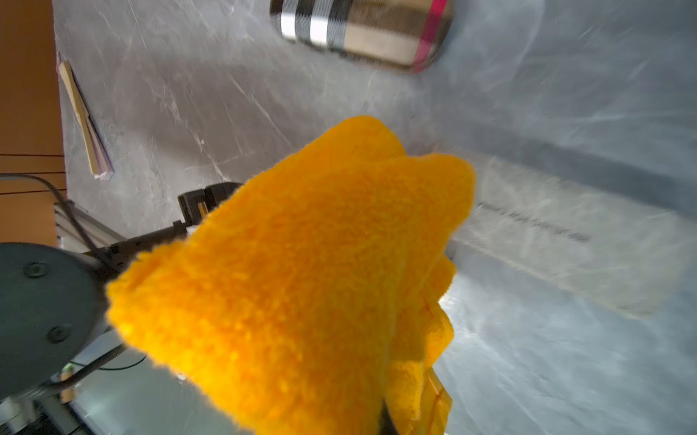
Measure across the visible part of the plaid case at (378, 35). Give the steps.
True size ≈ 14.3 cm
Opposite edges: (282, 35), (445, 35)
Apparent size = 445 - 282 = 163 px
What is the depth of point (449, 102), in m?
0.209
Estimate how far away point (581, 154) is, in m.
0.179
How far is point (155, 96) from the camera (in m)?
0.361
